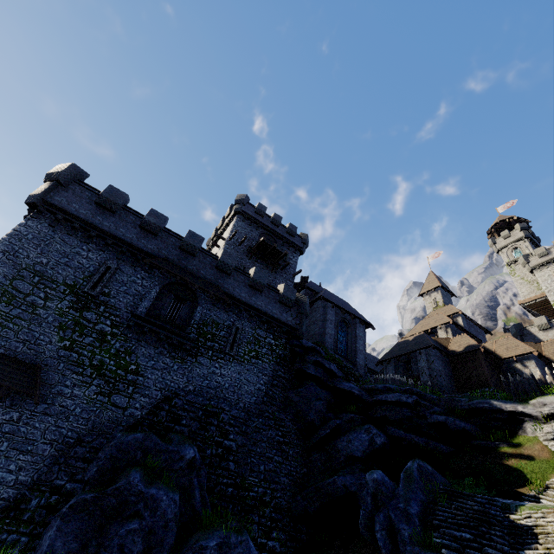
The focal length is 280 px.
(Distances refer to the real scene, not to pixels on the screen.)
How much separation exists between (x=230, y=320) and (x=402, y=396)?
13.4 m

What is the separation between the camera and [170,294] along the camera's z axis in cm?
1930

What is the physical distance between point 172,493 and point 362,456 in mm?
11151

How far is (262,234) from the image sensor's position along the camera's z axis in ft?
118

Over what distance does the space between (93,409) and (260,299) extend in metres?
12.7

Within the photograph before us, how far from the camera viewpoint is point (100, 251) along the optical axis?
17.7 m

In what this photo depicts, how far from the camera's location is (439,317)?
36969 mm

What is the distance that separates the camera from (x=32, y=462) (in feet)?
39.0

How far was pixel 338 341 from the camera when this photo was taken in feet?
85.8

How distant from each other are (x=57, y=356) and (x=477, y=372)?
32.9m

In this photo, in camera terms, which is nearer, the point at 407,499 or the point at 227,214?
the point at 407,499

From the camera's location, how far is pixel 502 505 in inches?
450

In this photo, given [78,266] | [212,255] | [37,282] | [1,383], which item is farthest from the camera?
[212,255]

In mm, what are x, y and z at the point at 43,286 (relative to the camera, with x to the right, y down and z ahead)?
(-12738, 544, 15125)

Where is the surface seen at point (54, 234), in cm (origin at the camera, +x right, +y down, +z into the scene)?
(-1339, -258, 1670)

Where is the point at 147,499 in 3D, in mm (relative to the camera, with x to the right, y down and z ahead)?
(-4862, 8374, 10406)

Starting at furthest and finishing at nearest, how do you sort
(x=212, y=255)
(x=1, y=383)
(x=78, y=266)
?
(x=212, y=255), (x=78, y=266), (x=1, y=383)

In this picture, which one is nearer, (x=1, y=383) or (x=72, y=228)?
(x=1, y=383)

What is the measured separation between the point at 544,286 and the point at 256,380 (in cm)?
5249

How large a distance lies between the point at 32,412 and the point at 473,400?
85.3 ft

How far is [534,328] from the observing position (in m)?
39.2

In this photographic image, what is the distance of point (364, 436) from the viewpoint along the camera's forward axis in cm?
1739

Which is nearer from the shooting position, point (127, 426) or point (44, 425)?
point (44, 425)
